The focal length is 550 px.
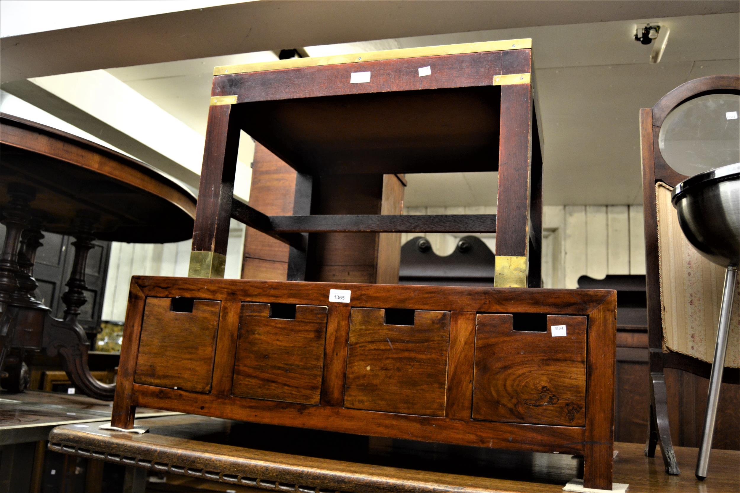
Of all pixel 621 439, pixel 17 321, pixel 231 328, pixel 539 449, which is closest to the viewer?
pixel 539 449

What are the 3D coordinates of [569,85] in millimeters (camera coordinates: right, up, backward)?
(1467, 1187, -4062)

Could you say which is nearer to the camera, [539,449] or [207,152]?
[539,449]

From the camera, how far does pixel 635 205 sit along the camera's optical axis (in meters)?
6.73

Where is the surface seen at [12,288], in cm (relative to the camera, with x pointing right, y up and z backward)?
(-116, -14, -179)

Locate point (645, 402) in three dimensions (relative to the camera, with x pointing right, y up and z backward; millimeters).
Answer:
(1233, -697, -2467)

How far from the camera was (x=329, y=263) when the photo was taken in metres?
1.95

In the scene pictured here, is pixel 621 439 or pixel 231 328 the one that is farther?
pixel 621 439

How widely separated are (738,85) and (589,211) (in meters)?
5.83

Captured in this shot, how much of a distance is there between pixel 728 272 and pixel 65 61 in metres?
3.05

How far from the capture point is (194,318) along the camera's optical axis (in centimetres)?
109

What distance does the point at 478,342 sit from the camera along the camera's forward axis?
92 centimetres

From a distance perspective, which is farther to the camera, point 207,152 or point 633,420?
point 633,420

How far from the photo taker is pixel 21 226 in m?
1.84

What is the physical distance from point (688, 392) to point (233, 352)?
2.14 meters

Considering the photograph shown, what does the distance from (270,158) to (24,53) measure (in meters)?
1.43

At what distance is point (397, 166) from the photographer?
1.74 m

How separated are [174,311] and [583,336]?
77 cm

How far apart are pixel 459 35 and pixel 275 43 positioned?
4.83 ft

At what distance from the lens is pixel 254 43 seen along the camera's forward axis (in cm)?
252

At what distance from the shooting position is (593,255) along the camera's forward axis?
22.3 feet

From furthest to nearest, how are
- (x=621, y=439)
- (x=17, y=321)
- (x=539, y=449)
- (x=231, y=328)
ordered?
1. (x=621, y=439)
2. (x=17, y=321)
3. (x=231, y=328)
4. (x=539, y=449)

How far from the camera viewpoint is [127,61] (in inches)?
109
